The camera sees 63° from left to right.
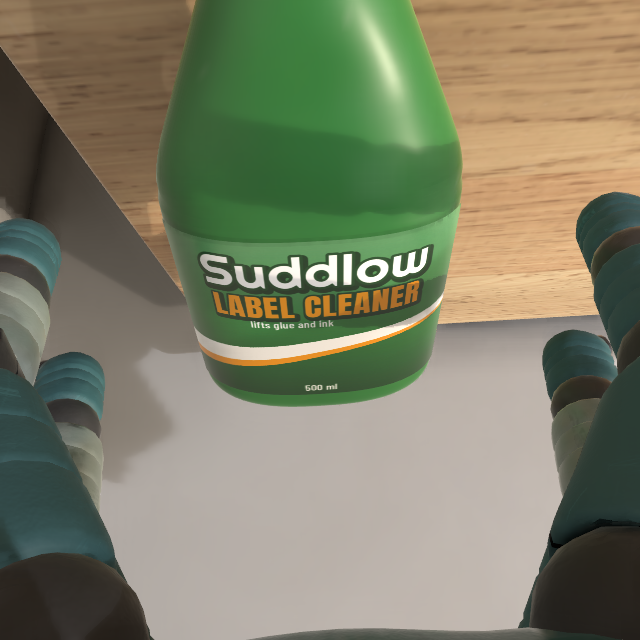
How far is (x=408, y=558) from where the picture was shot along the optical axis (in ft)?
1.272

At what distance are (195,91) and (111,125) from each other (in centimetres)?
12.0

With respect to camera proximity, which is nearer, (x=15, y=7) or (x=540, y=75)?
(x=15, y=7)

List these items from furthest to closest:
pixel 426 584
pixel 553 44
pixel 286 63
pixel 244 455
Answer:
pixel 244 455
pixel 426 584
pixel 553 44
pixel 286 63

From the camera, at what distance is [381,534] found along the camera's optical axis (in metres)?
0.395

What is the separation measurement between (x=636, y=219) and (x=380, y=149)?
0.053m

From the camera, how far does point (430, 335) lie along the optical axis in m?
0.166

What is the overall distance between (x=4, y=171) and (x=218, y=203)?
0.477m

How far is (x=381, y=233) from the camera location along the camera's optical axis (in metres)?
0.126

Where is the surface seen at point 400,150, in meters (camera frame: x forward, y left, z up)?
(0.116, -0.018, 0.038)

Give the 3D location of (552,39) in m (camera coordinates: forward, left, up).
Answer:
(0.182, -0.082, 0.098)

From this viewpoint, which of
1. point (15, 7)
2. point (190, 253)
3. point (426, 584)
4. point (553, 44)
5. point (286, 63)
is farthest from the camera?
point (426, 584)

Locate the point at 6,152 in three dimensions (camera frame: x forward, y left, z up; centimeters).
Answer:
(49.7, 30.1, 16.1)

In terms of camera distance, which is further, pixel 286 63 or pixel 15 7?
pixel 15 7

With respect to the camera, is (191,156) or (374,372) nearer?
(191,156)

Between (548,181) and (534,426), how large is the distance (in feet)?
0.754

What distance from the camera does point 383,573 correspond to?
38.5 centimetres

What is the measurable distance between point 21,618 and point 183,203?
3.87 inches

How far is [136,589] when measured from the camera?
39.1 centimetres

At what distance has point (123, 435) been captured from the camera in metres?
0.436

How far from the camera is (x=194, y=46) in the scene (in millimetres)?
108

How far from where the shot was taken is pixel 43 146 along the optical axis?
0.558 metres

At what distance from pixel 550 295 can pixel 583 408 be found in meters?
0.306
